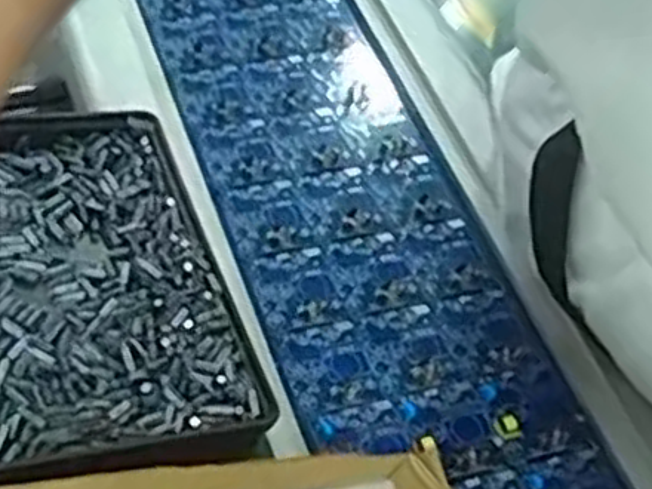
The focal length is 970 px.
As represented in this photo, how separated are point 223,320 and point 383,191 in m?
0.153

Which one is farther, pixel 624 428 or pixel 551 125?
pixel 624 428

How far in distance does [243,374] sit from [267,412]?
0.070 feet

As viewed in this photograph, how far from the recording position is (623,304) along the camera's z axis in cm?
40.5

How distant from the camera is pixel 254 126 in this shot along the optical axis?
576 millimetres

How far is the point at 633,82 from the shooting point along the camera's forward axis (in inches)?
10.96

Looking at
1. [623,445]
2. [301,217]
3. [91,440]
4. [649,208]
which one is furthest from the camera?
[301,217]

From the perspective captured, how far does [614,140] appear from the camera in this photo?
0.980ft

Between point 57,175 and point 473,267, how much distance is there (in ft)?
0.736

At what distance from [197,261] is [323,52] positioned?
0.707 ft

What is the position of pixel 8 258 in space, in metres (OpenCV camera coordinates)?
(-0.150, 0.006, 0.447)

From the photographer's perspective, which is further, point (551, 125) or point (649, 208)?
point (551, 125)

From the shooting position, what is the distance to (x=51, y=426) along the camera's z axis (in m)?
0.396

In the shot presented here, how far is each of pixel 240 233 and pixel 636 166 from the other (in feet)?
0.878

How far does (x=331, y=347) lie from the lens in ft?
1.603

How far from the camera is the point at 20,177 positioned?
0.480 meters

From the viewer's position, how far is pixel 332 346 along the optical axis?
49.0 centimetres

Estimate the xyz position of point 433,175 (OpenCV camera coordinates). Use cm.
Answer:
(5.9, -3.8, 57.1)

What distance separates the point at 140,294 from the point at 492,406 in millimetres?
179

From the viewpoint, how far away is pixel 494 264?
535 mm

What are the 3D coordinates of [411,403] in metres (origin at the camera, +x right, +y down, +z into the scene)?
(0.040, 0.078, 0.474)

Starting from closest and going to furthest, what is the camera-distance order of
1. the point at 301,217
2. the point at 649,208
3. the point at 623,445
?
the point at 649,208 < the point at 623,445 < the point at 301,217
